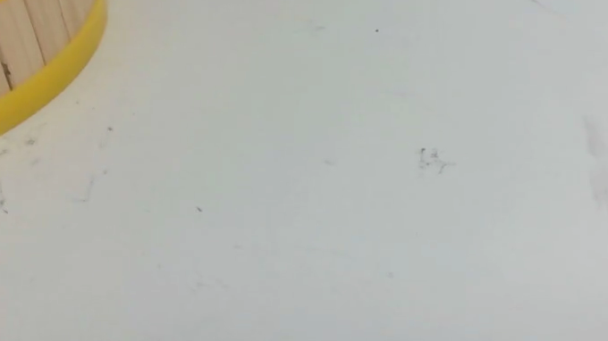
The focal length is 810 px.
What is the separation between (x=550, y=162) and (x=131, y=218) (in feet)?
0.520

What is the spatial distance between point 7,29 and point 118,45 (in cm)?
6.5

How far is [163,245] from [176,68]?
0.104 meters

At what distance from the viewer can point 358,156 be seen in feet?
1.037

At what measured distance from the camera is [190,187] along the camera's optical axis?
0.308 metres

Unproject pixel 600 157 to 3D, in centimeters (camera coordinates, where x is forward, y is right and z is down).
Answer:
(30.9, 11.5, -0.5)

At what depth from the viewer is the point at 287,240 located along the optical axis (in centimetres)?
28.6

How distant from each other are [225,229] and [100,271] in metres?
0.044

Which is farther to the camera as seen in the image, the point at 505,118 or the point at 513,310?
the point at 505,118

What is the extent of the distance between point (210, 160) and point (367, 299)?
0.297ft

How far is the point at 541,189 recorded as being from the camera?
0.298 metres

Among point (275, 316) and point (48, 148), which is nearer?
point (275, 316)

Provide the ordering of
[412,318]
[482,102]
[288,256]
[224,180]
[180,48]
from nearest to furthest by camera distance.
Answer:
[412,318] < [288,256] < [224,180] < [482,102] < [180,48]

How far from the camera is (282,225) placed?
0.292 m

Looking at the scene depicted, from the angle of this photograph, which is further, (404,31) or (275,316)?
(404,31)

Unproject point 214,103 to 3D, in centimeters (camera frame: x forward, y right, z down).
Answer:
(34.3, -3.7, -2.8)

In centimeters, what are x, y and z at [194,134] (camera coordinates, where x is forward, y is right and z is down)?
(32.9, -4.4, -1.5)

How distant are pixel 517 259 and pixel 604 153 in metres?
0.068

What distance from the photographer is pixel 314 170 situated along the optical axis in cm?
31.1

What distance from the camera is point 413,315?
10.25 inches

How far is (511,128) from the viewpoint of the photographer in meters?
0.324

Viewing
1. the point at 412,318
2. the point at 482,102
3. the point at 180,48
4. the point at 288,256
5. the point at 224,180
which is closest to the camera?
the point at 412,318

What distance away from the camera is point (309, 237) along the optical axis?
0.941 ft
